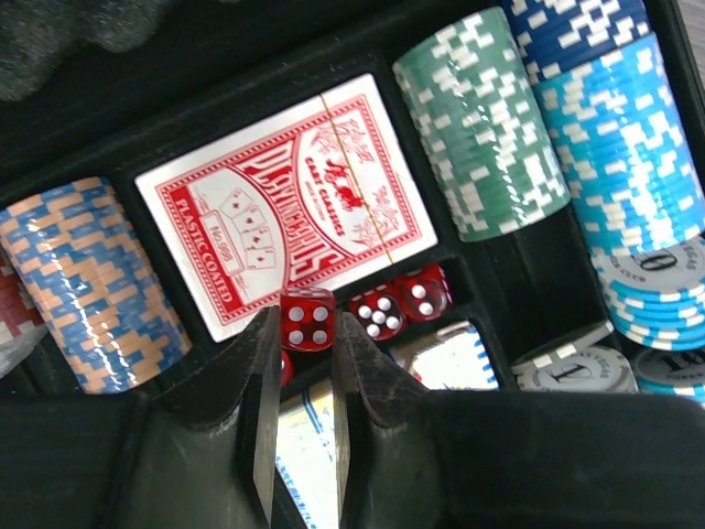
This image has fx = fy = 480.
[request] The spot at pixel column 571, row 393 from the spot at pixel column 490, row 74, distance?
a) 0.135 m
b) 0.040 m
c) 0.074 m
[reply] a
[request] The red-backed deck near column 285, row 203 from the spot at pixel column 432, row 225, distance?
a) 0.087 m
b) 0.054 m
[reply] b
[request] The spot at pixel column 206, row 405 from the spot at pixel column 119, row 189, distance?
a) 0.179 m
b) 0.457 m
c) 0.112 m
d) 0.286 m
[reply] c
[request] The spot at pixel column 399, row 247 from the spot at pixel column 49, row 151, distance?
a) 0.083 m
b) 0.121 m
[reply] b
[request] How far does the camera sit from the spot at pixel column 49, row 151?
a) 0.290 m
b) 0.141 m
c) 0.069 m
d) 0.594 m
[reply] b
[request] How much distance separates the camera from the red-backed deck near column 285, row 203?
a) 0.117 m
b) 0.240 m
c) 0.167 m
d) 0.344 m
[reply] c
